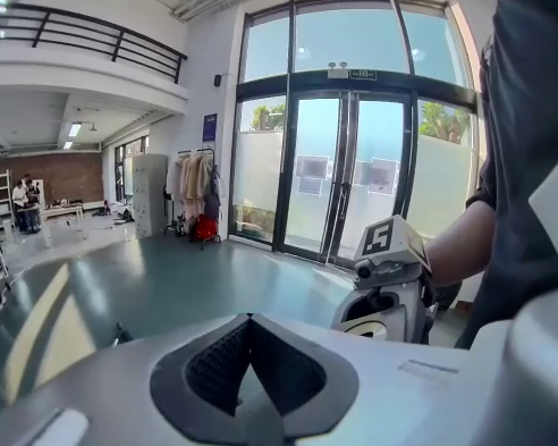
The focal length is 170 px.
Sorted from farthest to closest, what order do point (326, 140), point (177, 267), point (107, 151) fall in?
point (107, 151) > point (326, 140) > point (177, 267)

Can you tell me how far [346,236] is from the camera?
7.771ft

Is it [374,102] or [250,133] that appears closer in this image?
[374,102]

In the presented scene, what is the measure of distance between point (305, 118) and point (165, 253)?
278.5 centimetres

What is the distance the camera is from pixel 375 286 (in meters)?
0.212

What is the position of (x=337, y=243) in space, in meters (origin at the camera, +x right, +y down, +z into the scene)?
(0.833, 0.283, 2.414)

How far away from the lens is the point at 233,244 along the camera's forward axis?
9.173ft

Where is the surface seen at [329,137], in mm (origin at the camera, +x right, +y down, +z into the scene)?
(693, -1129, 2180)

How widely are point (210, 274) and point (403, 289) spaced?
1.983m

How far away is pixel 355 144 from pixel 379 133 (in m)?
0.345

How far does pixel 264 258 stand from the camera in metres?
2.469

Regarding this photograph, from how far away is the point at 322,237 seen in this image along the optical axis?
8.024 ft

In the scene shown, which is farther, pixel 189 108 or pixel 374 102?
pixel 189 108

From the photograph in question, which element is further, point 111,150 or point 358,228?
point 111,150

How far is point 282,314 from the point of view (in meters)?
1.412

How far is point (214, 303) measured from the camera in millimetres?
1387

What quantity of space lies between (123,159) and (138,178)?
10.549 feet

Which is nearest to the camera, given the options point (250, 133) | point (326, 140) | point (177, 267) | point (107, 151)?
point (177, 267)

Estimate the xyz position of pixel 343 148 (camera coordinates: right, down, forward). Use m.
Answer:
(0.849, -0.969, 2.136)

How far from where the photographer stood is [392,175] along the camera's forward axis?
200.0cm

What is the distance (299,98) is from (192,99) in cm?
191.3

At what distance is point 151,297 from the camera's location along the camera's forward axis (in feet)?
4.040

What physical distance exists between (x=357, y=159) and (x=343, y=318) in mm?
2343
